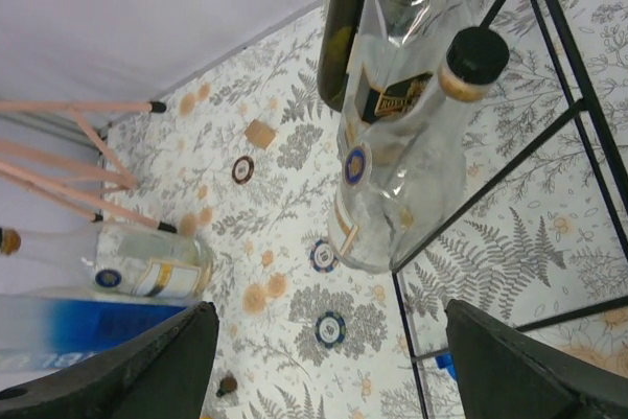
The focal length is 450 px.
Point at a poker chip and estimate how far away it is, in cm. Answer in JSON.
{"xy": [330, 329], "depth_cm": 49.4}
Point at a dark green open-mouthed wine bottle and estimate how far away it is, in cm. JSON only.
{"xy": [330, 78], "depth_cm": 44.9}
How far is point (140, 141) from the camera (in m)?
0.78
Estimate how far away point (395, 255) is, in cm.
37.9
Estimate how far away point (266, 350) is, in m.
0.55
